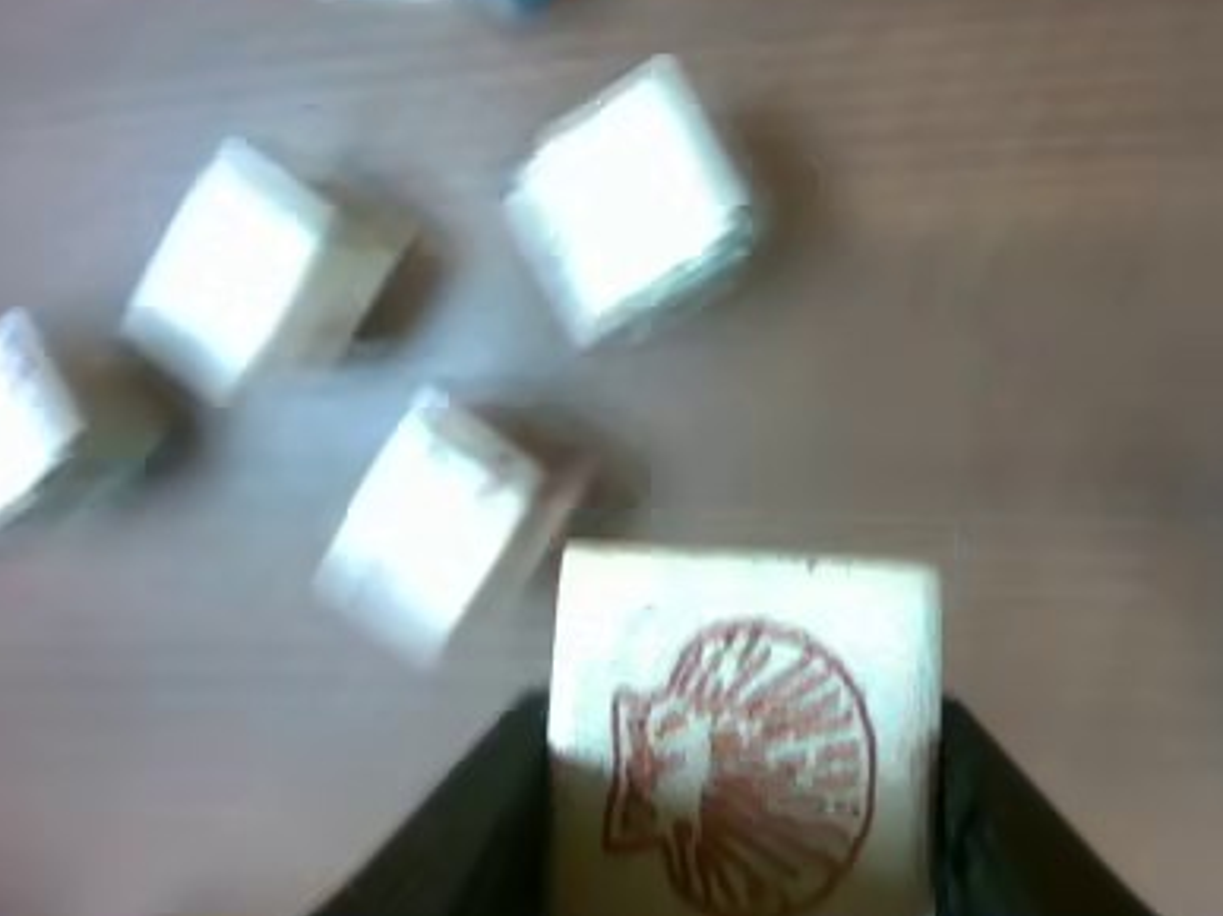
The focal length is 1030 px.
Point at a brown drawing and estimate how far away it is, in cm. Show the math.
Position in the image: (741, 747)
Opposite edges: (617, 764), (873, 779)
Size in the image = √((873 - 617)² + (779 - 764)²) = 256 px
Actual size ≈ 2.0 cm
Depth = focal length × actual size / size in the image = 1030 × 2.0 / 256 = 8.0 cm
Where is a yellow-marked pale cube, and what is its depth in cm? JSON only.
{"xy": [630, 200], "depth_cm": 17.5}
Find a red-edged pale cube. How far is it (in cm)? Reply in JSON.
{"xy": [270, 263], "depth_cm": 19.2}
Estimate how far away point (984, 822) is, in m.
0.069
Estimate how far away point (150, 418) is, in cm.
22.6
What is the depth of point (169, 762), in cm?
23.5
